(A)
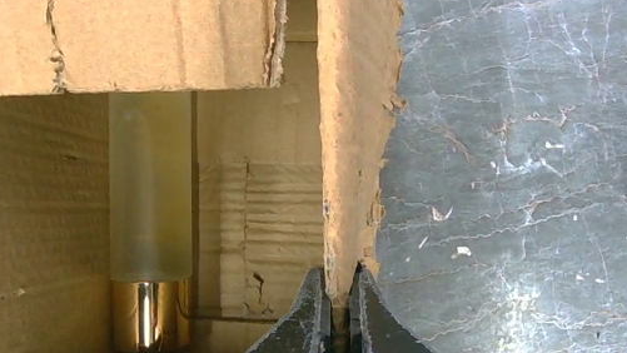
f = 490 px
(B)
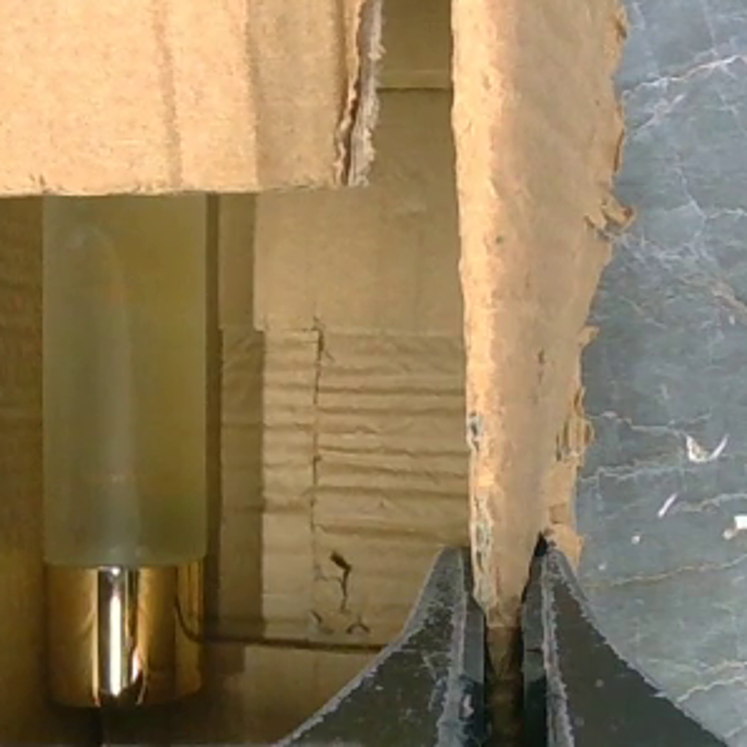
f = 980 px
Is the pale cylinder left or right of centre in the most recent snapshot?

left

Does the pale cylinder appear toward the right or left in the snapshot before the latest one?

left

